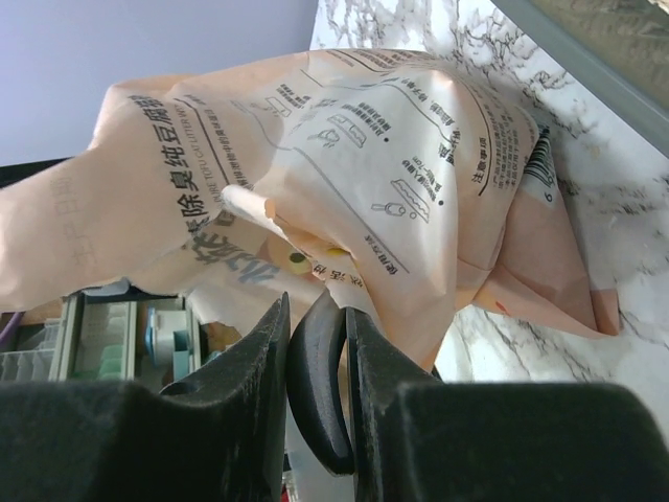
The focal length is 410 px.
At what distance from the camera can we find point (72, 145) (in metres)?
0.614

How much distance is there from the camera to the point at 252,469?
0.079 m

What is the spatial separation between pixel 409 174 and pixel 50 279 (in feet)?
0.471

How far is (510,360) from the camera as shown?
24.3cm

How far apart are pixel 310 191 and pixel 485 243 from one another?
8.5 cm

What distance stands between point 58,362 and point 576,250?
2412 mm

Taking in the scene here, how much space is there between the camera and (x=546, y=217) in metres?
0.192

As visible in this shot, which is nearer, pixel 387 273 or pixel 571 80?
pixel 387 273

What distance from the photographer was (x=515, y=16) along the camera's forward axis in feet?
0.490

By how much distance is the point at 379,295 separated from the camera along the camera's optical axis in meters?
0.163

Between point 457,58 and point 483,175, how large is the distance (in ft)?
0.441

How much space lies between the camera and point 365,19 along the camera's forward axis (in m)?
0.403

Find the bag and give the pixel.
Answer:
(365, 146)

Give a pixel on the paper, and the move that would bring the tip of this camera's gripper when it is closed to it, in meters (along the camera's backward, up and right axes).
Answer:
(402,157), offset (-0.033, 0.062, 0.035)

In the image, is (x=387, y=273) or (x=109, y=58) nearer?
(x=387, y=273)

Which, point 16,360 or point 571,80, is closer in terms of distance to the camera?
point 571,80

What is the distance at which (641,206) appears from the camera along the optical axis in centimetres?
17.1

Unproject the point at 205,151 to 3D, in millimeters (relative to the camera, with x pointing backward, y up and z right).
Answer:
(-188, 47, -61)

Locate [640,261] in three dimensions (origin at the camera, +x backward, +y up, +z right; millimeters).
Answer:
(-172, -4, 129)
